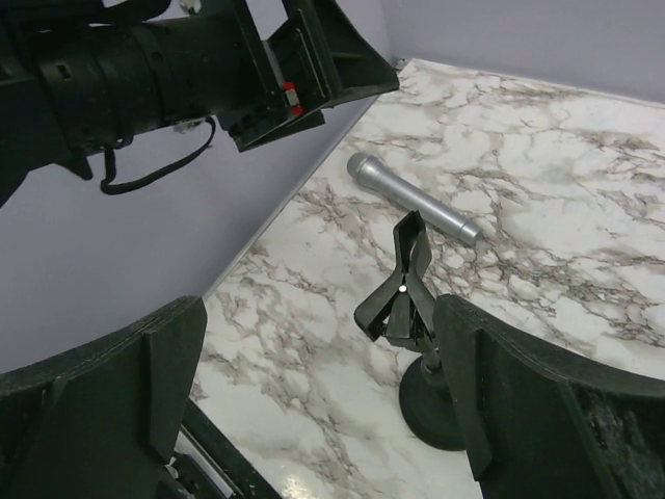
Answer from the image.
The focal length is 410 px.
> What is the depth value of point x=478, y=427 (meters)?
0.107 m
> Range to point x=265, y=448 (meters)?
0.499 m
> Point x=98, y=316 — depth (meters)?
0.564 m
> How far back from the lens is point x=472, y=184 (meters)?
0.597 m
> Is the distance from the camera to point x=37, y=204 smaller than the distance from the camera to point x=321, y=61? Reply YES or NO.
NO
